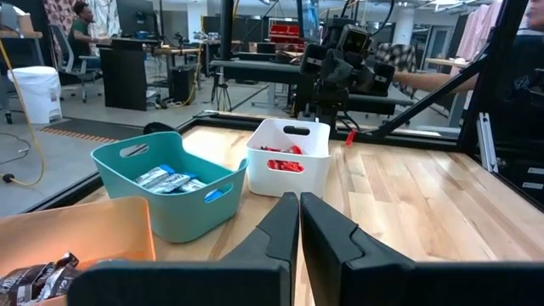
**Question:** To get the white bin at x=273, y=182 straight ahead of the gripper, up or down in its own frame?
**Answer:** down

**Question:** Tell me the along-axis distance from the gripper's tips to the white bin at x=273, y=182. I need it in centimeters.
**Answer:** ~29.9cm

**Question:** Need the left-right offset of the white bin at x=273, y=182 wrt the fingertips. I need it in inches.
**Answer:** left: 0.5in

